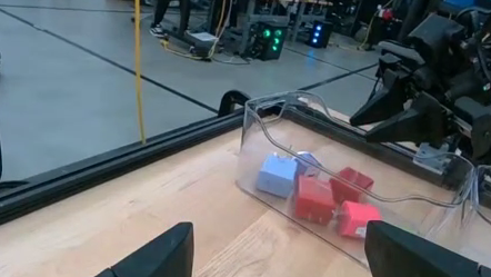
Input: Tell me if the blue block at 278,172 would slide into a 0.03 metres opening without touching the sides.
[A] No [B] Yes
Output: [A]
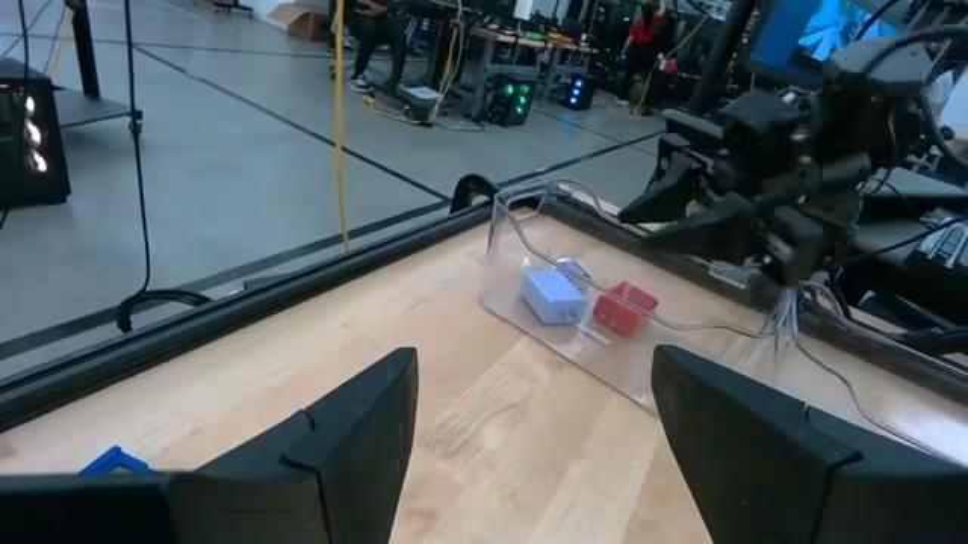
Input: Tell me if the small light-blue charger block would slide into a 0.055 metres opening without touching the sides.
[A] Yes [B] No
Output: [A]
